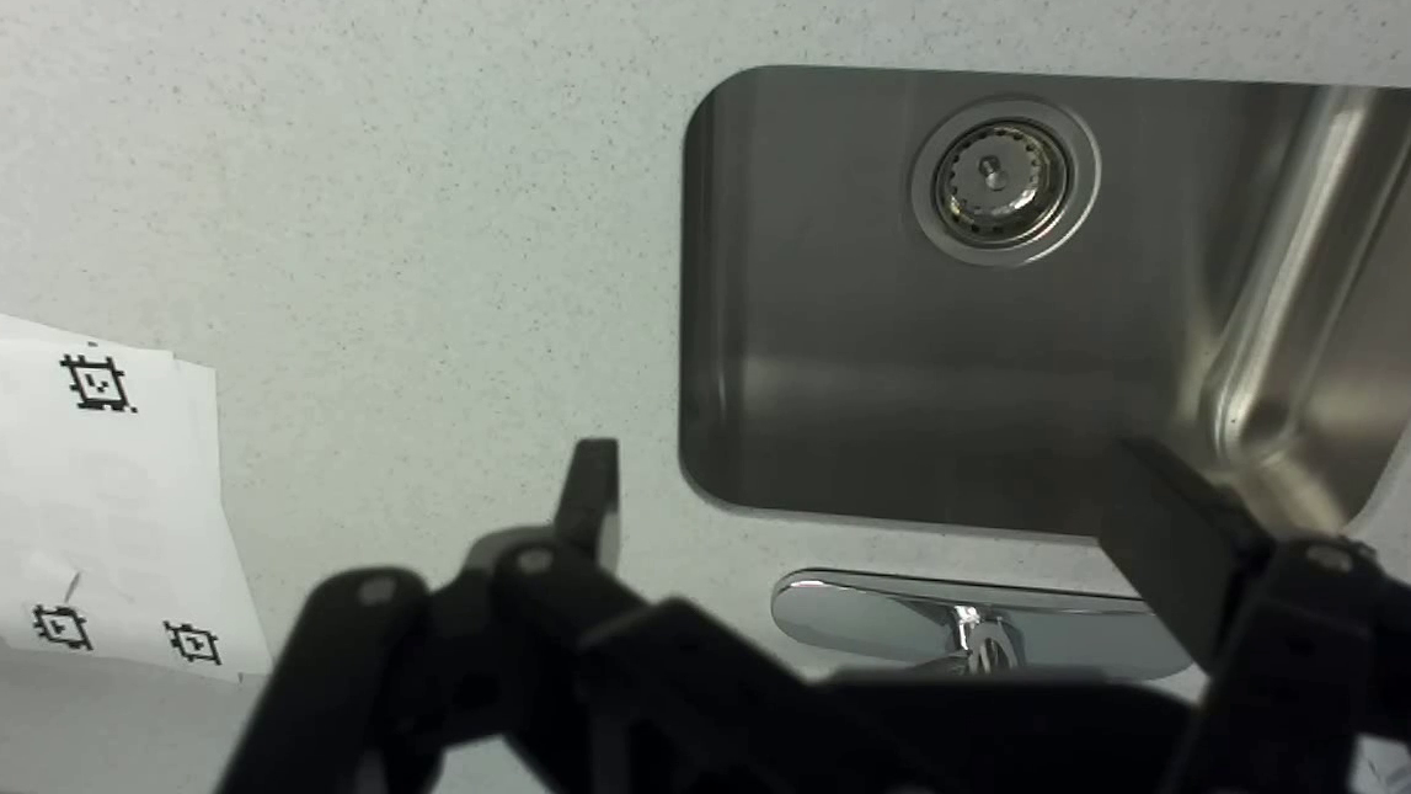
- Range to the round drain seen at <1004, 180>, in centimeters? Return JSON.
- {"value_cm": 59}
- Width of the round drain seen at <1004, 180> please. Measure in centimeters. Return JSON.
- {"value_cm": 12}
